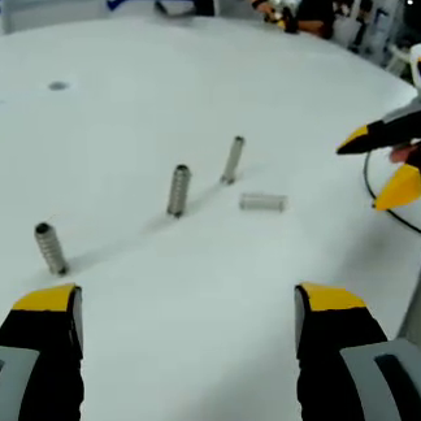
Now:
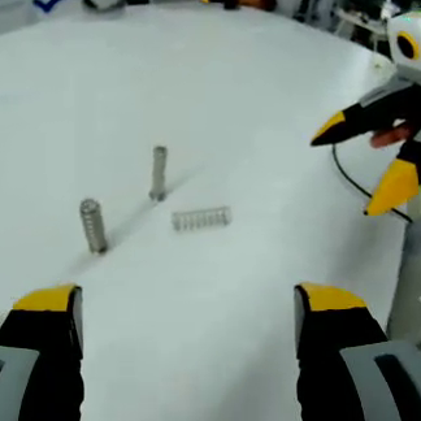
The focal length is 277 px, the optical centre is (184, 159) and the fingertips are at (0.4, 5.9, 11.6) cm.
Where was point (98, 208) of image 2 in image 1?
[188, 174]
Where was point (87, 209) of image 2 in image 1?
[181, 172]
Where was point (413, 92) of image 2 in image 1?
out of view
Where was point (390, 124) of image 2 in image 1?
[408, 141]
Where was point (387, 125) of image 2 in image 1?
[405, 142]
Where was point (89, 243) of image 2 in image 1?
[168, 205]
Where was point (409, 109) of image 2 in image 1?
out of view
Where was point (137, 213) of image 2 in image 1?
[209, 191]
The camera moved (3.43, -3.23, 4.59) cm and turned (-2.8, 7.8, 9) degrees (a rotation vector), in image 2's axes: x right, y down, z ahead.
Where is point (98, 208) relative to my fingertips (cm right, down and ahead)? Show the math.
Same point in image 1: (188, 174)
Lens distortion: too large to triangulate
Estimated depth ≈ 18.8 cm
Right of the camera ≈ -6.1 cm
Down from the camera ≈ 3.5 cm
From the fingertips = (right, down, depth) - fingertips = (-6.1, 3.5, 18.8) - (0.4, 5.9, 11.6) = (-6.5, -2.4, 7.2) cm
Between the fingers? no
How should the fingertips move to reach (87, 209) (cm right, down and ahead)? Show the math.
Same point in image 1: (181, 172)
Lens distortion: too large to triangulate
Estimated depth ≈ 18.3 cm
Right of the camera ≈ -6.7 cm
Down from the camera ≈ 3.5 cm
From the fingertips = (right, down, depth) - fingertips = (-6.7, 3.5, 18.3) - (0.4, 5.9, 11.6) = (-7.1, -2.4, 6.7) cm
Between the fingers? no
